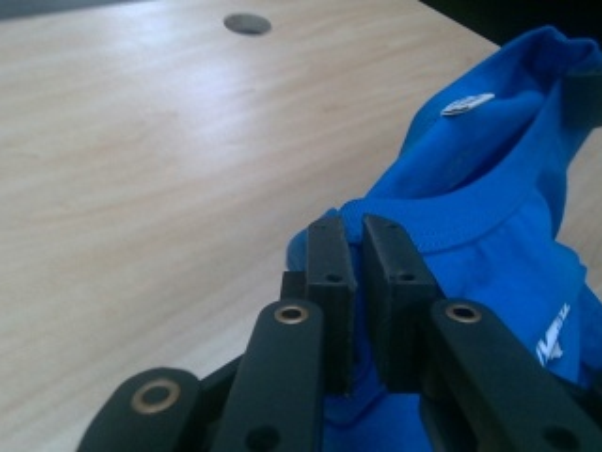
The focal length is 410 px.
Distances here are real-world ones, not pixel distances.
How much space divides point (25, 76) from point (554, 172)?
36.4 cm

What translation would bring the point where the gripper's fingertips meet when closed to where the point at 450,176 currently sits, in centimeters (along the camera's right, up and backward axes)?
(4.1, 2.5, -2.8)

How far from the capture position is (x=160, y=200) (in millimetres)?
259

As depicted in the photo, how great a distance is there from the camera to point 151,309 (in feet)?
0.69

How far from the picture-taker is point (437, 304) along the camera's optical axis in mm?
72

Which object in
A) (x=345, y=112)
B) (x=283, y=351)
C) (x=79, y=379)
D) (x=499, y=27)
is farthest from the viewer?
(x=499, y=27)

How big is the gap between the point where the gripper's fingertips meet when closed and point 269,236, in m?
0.14

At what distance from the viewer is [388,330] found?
0.08 m

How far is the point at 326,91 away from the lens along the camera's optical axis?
364 millimetres

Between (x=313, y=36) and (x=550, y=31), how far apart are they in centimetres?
30.7

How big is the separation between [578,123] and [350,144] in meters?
0.17

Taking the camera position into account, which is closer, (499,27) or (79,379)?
(79,379)

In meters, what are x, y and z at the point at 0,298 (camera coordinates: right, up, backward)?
(-0.150, -0.036, -0.205)

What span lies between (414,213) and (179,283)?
14.9 cm

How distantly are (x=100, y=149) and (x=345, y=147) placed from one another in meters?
0.17

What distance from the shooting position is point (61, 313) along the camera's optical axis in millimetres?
204

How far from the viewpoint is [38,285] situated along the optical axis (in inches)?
8.33

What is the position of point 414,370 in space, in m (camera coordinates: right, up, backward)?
(0.021, -0.027, -0.076)

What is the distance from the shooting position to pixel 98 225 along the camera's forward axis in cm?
24.0

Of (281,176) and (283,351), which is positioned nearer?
(283,351)

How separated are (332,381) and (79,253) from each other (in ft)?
0.64

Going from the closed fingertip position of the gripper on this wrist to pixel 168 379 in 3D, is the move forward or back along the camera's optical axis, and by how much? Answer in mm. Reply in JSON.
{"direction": "back", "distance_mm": 52}

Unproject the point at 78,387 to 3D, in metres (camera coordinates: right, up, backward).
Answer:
(-0.100, -0.072, -0.184)

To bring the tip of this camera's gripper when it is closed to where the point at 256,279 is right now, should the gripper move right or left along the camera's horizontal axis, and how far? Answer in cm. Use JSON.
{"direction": "left", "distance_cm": 3.7}

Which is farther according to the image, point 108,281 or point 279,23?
point 279,23

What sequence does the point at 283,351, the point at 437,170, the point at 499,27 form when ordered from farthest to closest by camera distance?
the point at 499,27 → the point at 437,170 → the point at 283,351

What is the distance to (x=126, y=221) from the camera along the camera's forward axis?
245 mm
